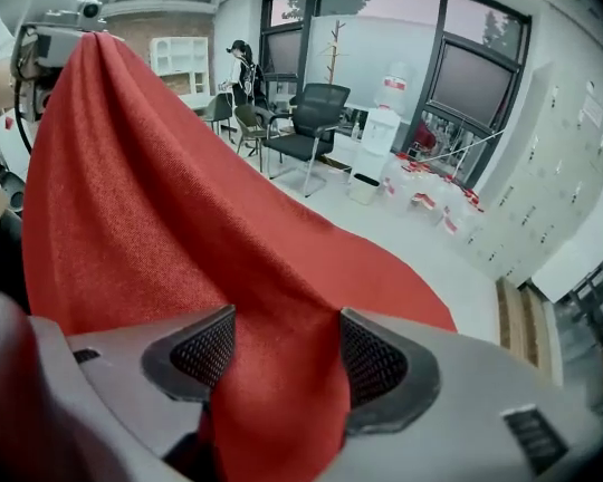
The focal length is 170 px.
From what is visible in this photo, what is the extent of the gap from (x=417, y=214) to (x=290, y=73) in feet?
7.799

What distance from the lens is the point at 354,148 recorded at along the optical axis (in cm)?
175.8

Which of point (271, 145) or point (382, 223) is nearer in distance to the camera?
point (271, 145)

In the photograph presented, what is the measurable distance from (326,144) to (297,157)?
1.291 ft

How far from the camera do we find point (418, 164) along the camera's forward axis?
1.283 meters

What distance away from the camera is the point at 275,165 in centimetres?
180.5

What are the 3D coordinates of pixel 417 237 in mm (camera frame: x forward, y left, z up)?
(1308, -996, 21)

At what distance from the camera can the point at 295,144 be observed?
1241 millimetres

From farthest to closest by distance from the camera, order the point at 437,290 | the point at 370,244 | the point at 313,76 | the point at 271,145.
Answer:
the point at 313,76 → the point at 271,145 → the point at 437,290 → the point at 370,244

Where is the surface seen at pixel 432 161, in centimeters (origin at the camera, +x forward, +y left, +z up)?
(154.3, -151.9, 87.9)

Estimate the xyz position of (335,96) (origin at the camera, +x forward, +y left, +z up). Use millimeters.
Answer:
(1115, -306, 1199)

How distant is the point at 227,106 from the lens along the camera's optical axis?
1770 mm

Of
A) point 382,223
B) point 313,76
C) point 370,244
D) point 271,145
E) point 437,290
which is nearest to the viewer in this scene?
point 370,244

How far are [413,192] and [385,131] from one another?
59.5 cm

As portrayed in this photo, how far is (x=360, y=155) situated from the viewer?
4.916ft

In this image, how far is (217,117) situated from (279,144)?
138.4 centimetres

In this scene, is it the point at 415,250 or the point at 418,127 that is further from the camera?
the point at 418,127

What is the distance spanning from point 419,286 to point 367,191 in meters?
1.386

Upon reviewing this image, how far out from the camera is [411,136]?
1.501 meters

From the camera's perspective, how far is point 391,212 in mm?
1474

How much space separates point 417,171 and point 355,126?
1024 mm

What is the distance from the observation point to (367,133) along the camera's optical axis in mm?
1336
